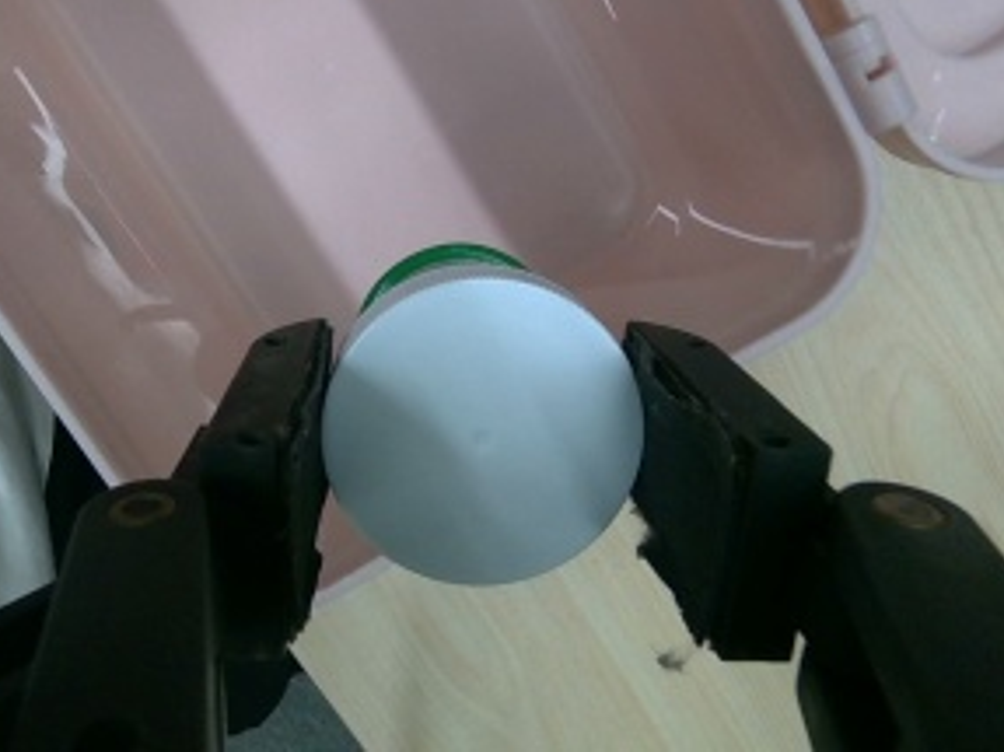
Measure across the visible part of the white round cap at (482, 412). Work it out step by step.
Physical span ≈ 3.8 cm
Edges: (482, 267), (482, 582)
Span in the image = 582 - 267 = 315 px
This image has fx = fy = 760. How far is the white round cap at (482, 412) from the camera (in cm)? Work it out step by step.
Depth = focal length · physical span / span in the image = 760 · 3.8 / 315 = 9.2 cm
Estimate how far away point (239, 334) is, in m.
0.272
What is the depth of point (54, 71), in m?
0.256
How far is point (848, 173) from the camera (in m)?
0.141
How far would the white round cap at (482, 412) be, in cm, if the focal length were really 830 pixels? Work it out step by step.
Depth = focal length · physical span / span in the image = 830 · 3.8 / 315 = 10.0 cm
